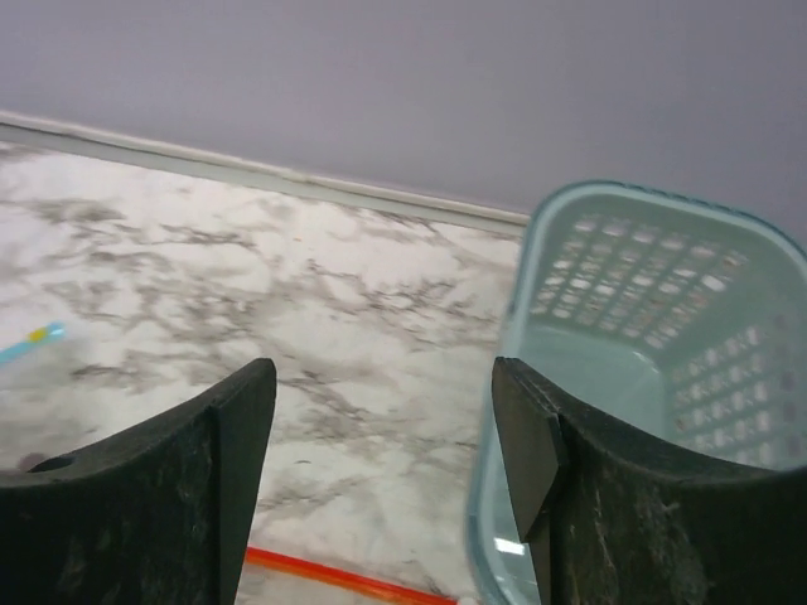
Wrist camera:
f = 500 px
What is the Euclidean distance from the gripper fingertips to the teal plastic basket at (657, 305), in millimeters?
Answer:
Around 350 millimetres, I'd say.
